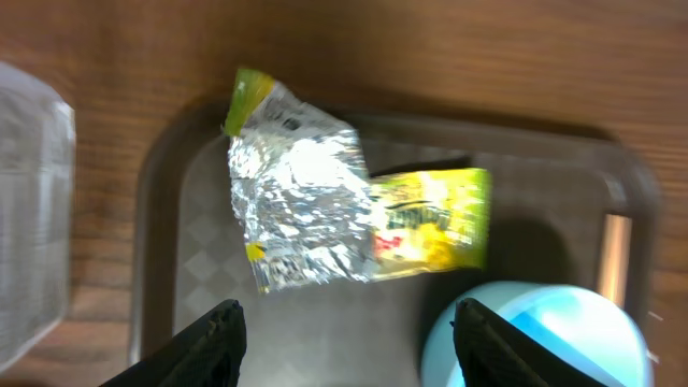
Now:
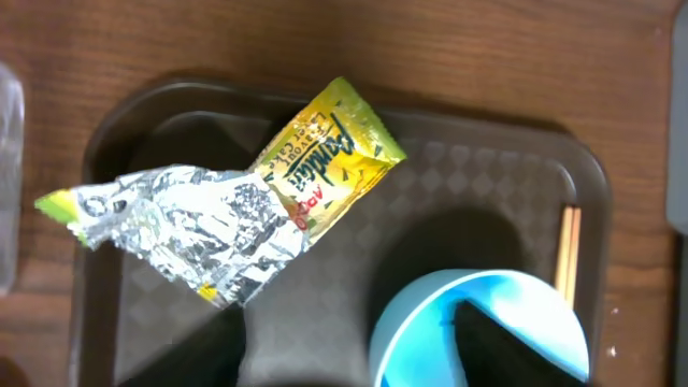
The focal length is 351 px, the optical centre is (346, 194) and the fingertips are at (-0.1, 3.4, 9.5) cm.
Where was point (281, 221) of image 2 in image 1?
[353, 240]
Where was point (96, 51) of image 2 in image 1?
[141, 66]
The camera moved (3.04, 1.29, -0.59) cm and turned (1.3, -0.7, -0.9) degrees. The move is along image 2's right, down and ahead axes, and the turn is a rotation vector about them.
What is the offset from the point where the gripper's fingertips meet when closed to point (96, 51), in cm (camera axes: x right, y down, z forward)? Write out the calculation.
In image 1: (141, 66)
Lens distortion: small
Without the rotation = (141, 66) rotated by (-1.3, 0.7, 0.9) degrees = (150, 73)
Disparity in x = 150 - 96 = 54 px
Pixels from centre = 150 - 346 = -196 px
Depth = (focal length * move right - pixels from centre * move ahead) / disparity = (351 * 3.04 - (-196) * (-0.59)) / 54 = (1067.04 - 115.64) / 54 = 951.4 / 54 = 17.6 cm
Right of the camera ≈ -12.7 cm
Down from the camera ≈ -7.3 cm
Offset = (right, down, depth) - fingertips = (-12.7, -7.3, 17.6) - (-0.1, 3.4, 9.5) = (-12.6, -10.7, 8.1) cm
Is that point where the fingertips would close? no
